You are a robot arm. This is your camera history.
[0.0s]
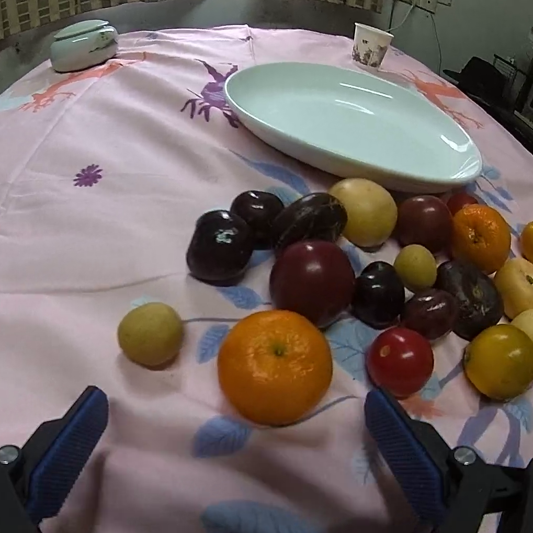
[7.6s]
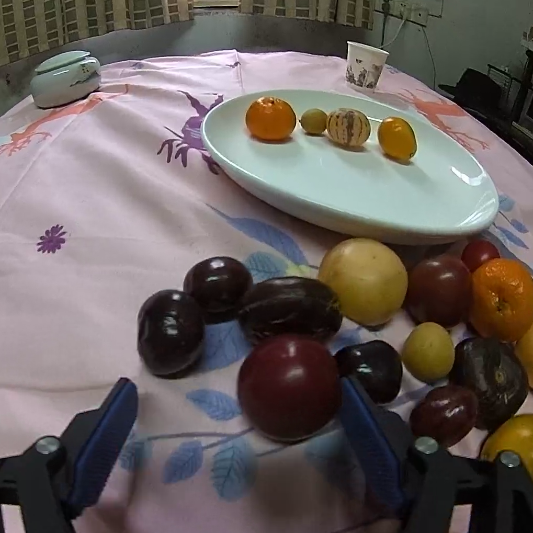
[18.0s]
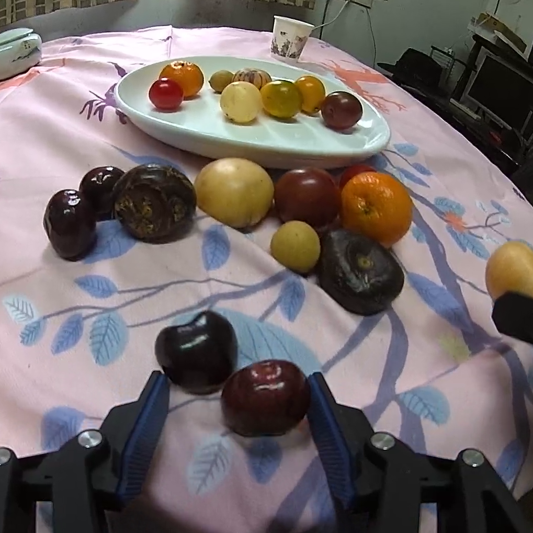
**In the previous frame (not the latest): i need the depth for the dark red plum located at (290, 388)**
0.097 m.

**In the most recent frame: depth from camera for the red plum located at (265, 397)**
0.100 m.

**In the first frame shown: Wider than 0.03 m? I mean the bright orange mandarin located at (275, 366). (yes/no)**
Yes.

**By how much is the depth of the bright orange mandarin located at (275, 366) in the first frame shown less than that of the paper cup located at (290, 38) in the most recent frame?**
0.303 m.

